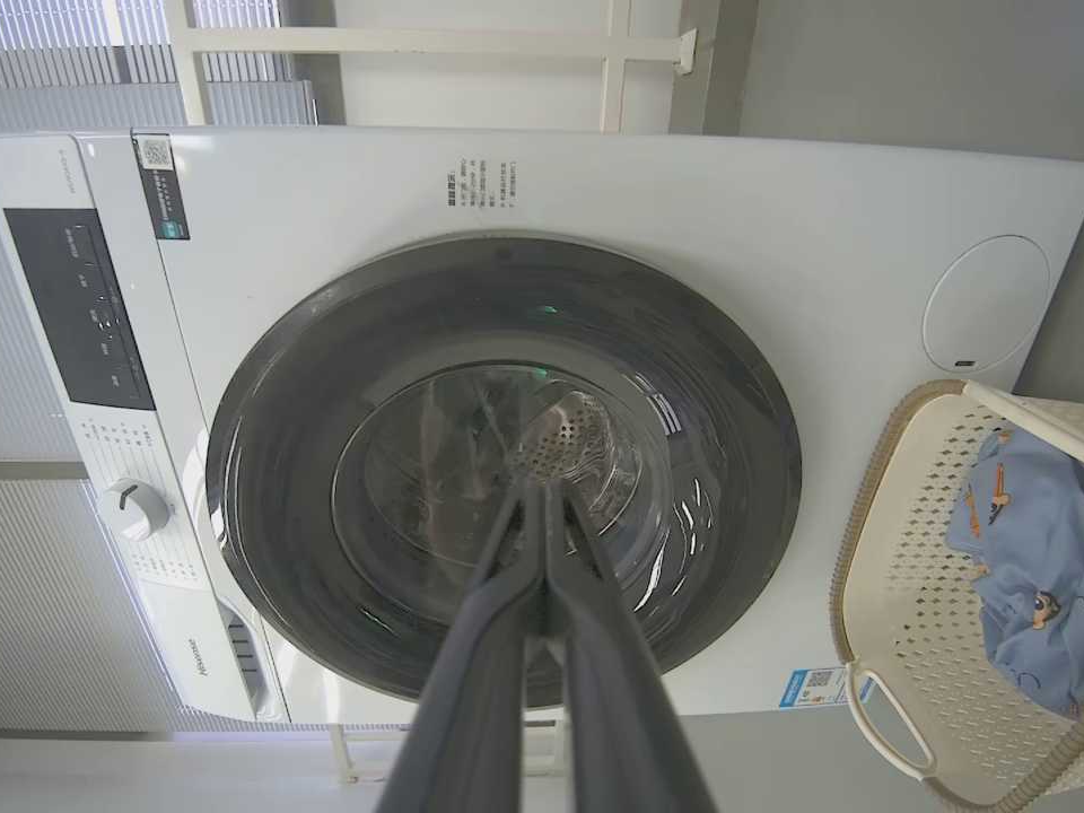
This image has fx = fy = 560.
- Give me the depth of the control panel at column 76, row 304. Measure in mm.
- It's about 390 mm away.
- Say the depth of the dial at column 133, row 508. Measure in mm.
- It's 448 mm away.
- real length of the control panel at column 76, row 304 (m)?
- 0.145 m or so.
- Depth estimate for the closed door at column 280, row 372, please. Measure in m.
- Maybe 0.376 m.
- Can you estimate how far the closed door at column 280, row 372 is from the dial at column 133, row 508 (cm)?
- Estimated: 20.0 cm.
